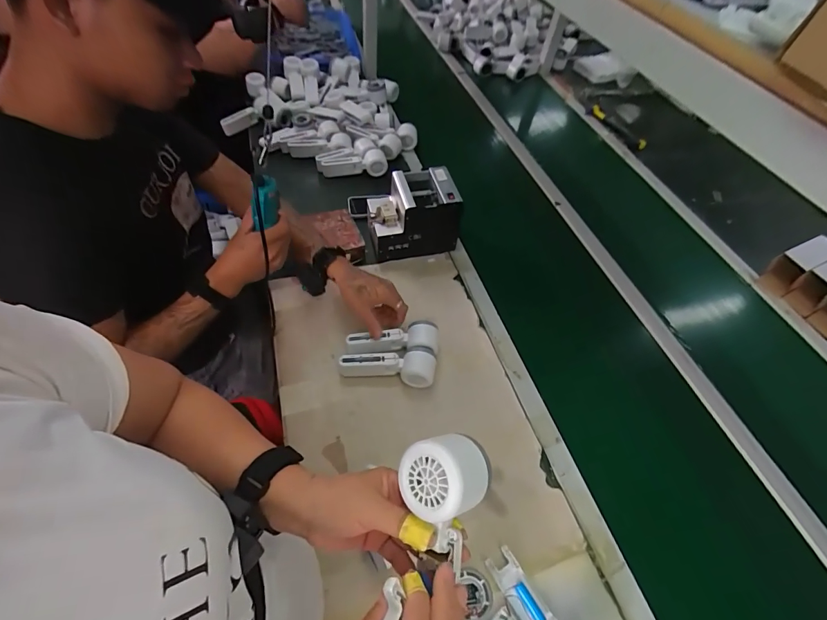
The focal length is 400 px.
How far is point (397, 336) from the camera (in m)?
0.725
